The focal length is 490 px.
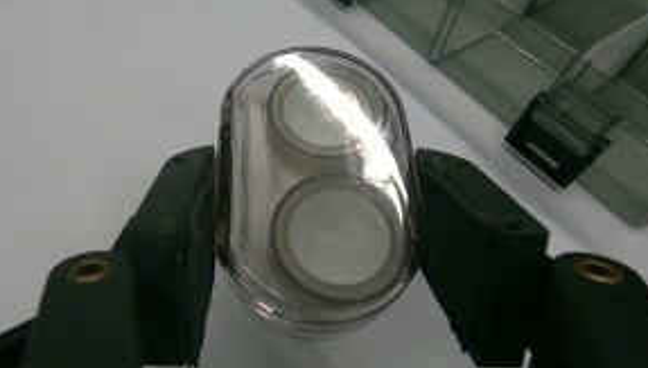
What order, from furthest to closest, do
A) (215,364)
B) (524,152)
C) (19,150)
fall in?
(524,152) > (19,150) > (215,364)

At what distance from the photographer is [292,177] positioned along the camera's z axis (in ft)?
0.269

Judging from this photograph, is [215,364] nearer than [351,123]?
No

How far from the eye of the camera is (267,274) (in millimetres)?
77

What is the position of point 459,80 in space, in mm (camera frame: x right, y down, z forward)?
(55, -43, 204)

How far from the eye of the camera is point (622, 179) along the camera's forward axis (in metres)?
0.168

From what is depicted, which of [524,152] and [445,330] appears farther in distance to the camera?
[524,152]

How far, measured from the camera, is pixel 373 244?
79 mm

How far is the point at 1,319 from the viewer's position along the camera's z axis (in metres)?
0.127

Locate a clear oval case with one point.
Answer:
[317,186]

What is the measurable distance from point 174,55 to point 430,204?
143 millimetres

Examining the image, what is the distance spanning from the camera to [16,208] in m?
0.145

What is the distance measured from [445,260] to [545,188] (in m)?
0.114

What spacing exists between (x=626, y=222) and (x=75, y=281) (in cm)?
17.9

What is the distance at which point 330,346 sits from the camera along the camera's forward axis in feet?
0.457

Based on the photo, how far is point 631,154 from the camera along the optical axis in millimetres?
160

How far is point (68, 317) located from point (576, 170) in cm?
16.2

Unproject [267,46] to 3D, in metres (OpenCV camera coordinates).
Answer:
(-0.024, -0.058, 0.204)
